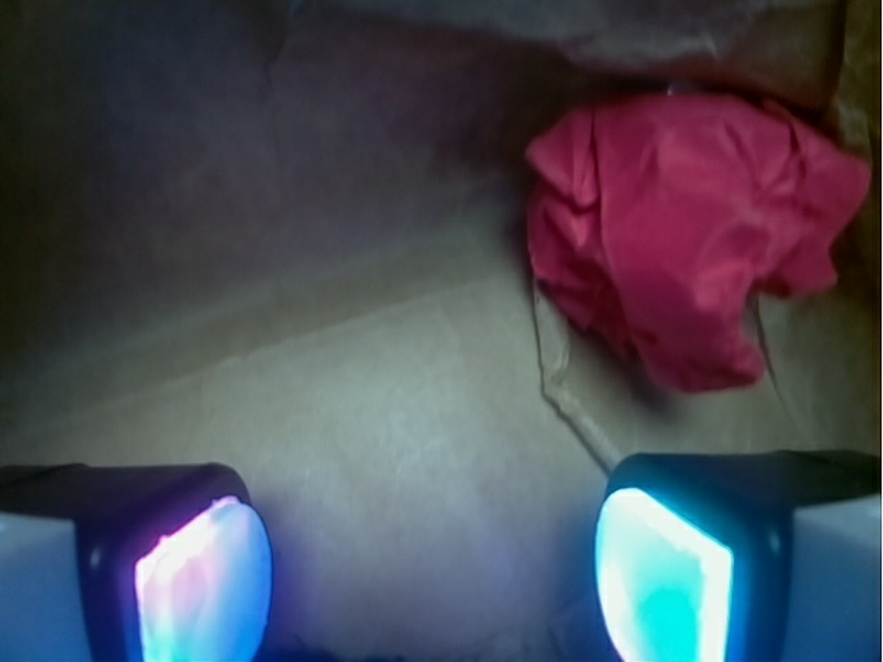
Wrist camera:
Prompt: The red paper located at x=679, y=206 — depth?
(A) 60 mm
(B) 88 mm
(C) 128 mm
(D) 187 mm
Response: A

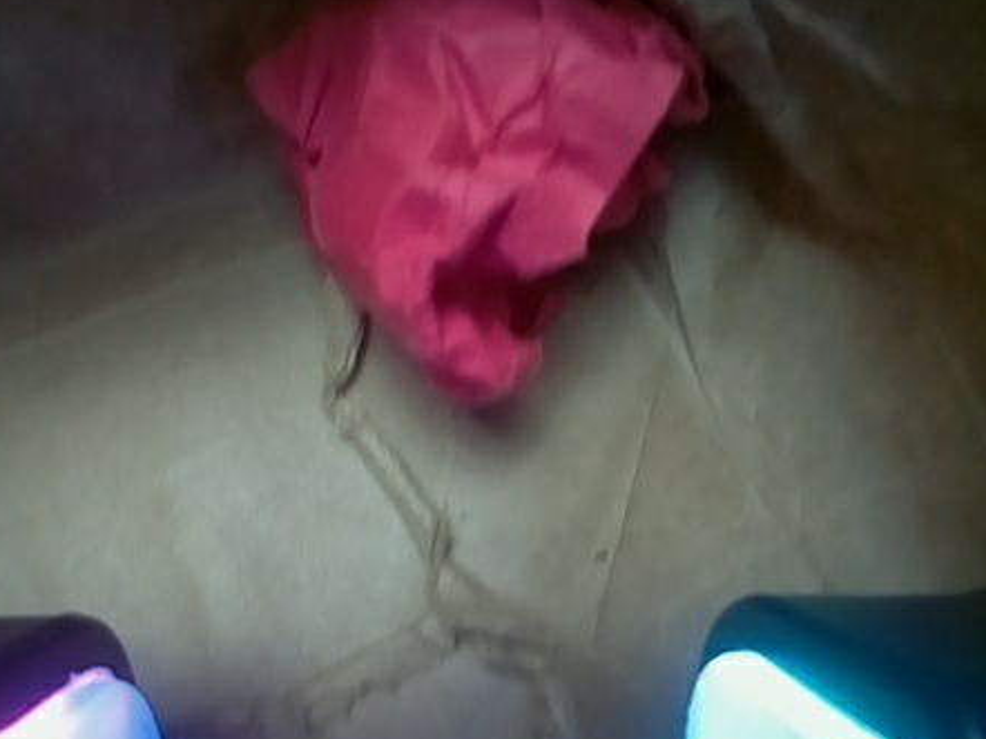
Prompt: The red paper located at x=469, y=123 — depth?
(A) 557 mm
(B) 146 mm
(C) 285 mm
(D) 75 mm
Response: D

